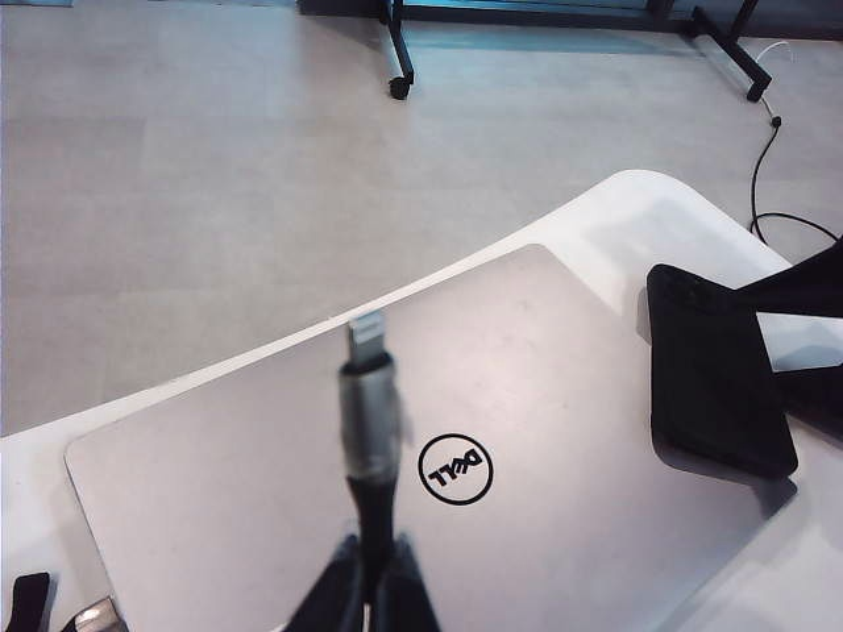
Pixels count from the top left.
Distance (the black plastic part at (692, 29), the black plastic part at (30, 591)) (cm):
266.8
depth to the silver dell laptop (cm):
31.4
